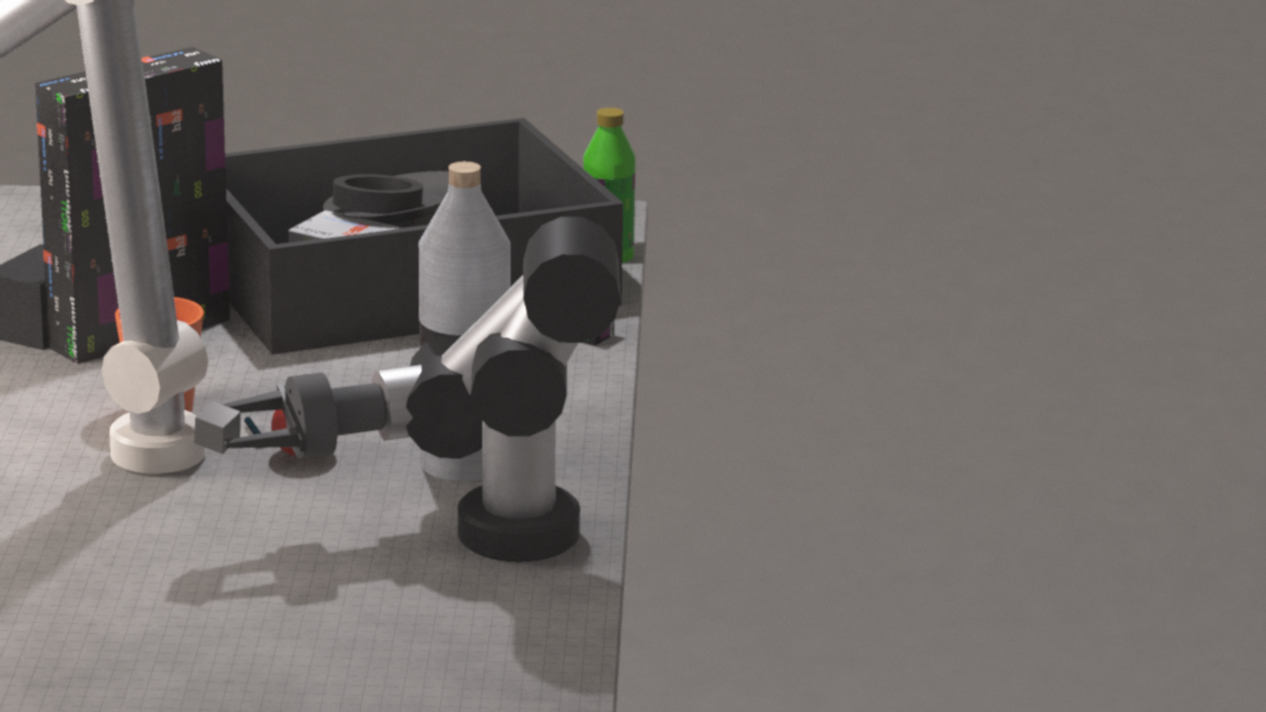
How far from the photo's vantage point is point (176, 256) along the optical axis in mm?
3857

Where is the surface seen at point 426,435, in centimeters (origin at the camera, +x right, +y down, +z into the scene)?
(-19.5, 7.5, 343.3)

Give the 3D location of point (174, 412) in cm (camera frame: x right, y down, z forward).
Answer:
(-44.9, 5.6, 356.4)

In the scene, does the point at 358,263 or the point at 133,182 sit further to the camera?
the point at 358,263

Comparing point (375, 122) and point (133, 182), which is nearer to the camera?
point (133, 182)

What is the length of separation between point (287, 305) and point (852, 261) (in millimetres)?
2974

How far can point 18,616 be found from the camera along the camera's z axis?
3279 millimetres

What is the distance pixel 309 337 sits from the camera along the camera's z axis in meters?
3.856

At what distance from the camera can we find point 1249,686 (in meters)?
5.190

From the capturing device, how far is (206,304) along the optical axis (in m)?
3.903

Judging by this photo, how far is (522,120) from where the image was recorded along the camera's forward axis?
13.749 ft

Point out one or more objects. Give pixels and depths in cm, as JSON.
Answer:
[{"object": "box", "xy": [183, 195], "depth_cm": 383.8}]

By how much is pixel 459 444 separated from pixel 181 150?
575 millimetres

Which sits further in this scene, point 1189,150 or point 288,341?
point 1189,150

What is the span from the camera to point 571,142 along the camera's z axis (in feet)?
23.883

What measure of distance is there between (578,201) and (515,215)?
0.154 metres

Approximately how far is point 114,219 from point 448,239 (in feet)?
1.059

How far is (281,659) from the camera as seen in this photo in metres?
3.212
